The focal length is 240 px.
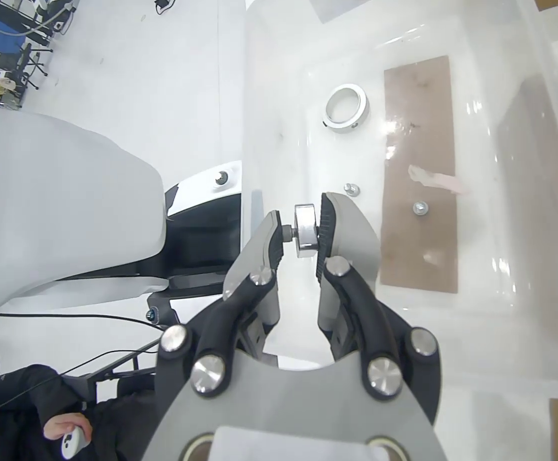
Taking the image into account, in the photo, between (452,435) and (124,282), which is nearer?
(452,435)

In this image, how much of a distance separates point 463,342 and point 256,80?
0.281m

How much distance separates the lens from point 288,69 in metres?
0.254

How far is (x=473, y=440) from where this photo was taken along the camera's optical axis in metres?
0.176

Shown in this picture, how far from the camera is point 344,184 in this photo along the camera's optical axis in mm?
242

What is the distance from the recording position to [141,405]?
73.0 centimetres

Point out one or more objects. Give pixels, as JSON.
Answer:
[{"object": "metal ring", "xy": [346, 105]}]

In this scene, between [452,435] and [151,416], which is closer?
[452,435]

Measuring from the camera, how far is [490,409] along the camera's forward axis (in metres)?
0.172

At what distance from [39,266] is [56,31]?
14.771ft

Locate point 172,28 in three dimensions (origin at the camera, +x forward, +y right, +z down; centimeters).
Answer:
(165.1, -78.5, -148.8)

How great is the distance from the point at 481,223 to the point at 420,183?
57 millimetres

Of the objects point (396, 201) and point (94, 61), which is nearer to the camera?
point (396, 201)

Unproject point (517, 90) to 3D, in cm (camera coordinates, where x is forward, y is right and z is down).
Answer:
(13.5, 15.8, -9.2)

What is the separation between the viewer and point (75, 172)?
251 millimetres

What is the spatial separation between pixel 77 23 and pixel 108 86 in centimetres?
165.4

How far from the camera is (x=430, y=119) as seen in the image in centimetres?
20.3

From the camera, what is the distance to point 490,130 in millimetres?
179
